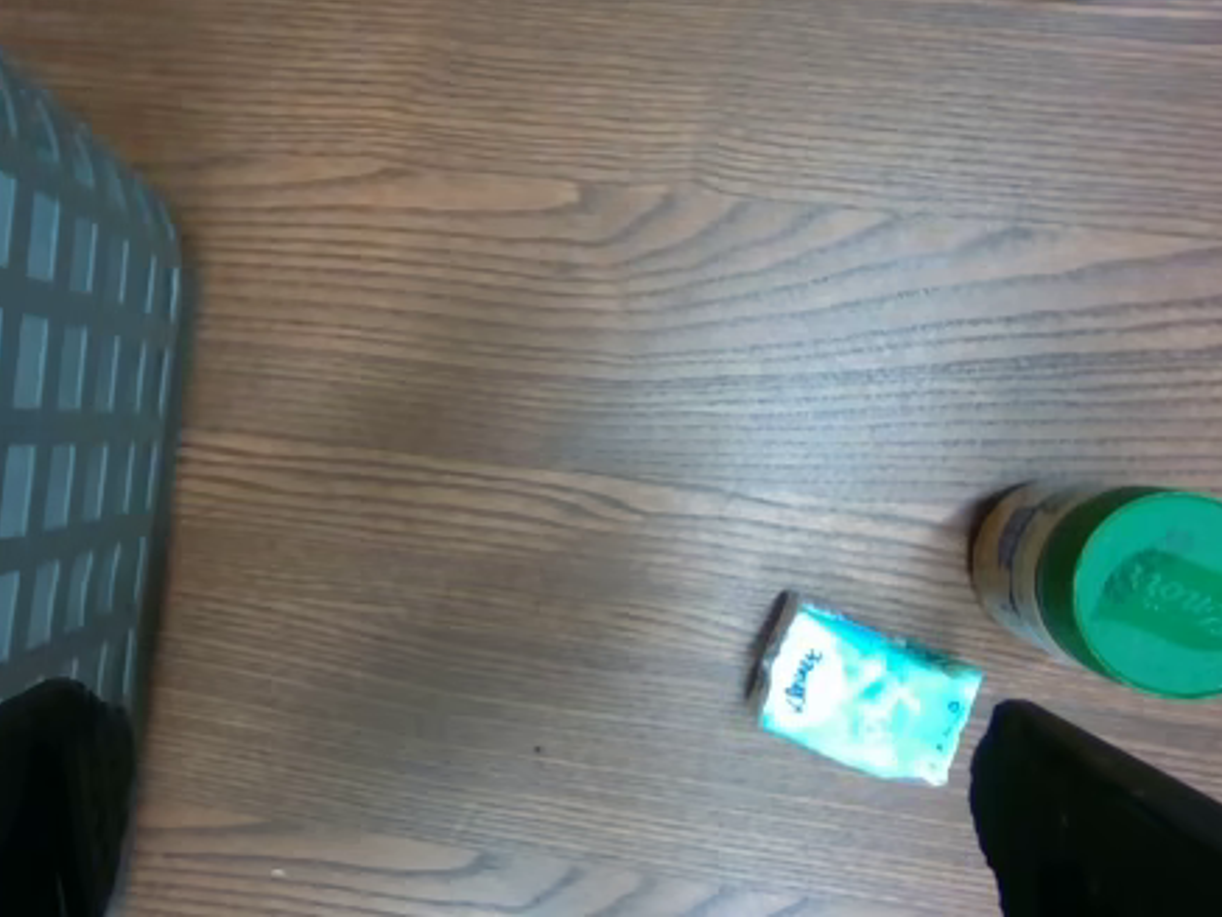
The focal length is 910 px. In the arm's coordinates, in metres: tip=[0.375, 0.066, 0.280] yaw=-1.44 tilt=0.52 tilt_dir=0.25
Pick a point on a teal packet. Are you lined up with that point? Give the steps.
Teal packet: at (859, 694)
Spot straight below the gripper: (586, 537)
Offset right in the image ≈ 0.104 m
Offset up in the image ≈ -0.057 m
Image right, in the arm's axes = (cos(yaw), sin(yaw)) = (cos(-1.44), sin(-1.44)) = (0.130, -0.991)
Image up, in the arm's axes = (-sin(yaw), cos(yaw)) = (0.991, 0.130)
Move = offset right × image right + offset up × image up = 0.104 × (0.130, -0.991) + (-0.057) × (0.991, 0.130) = (-0.043, -0.110) m
Target = tip + move = (0.375, 0.066) + (-0.043, -0.110) = (0.332, -0.044) m
Distance to move = √((-0.043)² + (-0.110)²) = 0.118 m
Lined up (within 0.02 m)? 0.118 ≥ 0.02, so no
